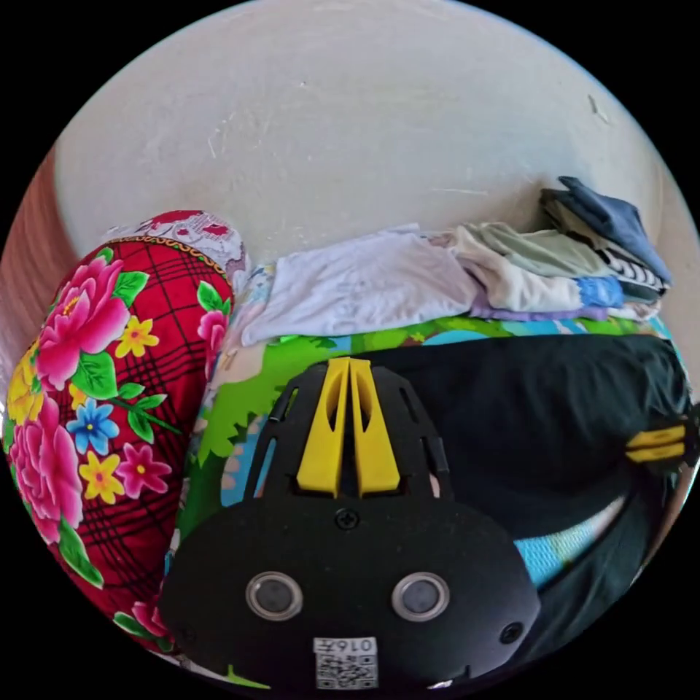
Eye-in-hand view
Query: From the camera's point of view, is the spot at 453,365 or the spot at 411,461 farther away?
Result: The spot at 453,365.
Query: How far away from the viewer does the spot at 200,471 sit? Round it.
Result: 18 centimetres.
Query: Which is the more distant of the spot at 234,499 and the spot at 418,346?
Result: The spot at 418,346.
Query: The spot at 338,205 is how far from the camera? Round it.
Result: 40 centimetres.
